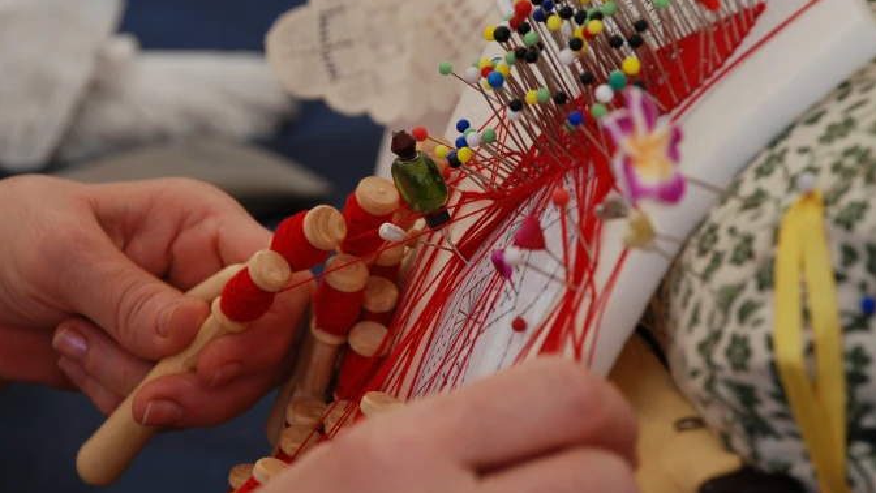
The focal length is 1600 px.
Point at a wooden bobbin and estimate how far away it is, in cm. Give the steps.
Location: (123, 423)
Edge pixels: (81, 478), (279, 256)
Size in pixels = √((279 − 81)² + (478 − 256)²) = 297 px
Real size ≈ 9.0 cm
Distance = focal length × real size / size in pixels = 1600 × 9.0 / 297 = 48.5 cm
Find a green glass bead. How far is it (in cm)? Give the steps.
Location: (420, 183)
Edge pixels: (399, 159), (439, 208)
Size in pixels = √((439 − 399)² + (208 − 159)²) = 63 px
Real size ≈ 1.7 cm
Distance = focal length × real size / size in pixels = 1600 × 1.7 / 63 = 43.2 cm
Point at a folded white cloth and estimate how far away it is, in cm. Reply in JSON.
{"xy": [84, 76], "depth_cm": 89.4}
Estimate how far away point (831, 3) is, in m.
0.365
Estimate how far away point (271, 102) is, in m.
0.915
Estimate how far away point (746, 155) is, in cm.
36.7
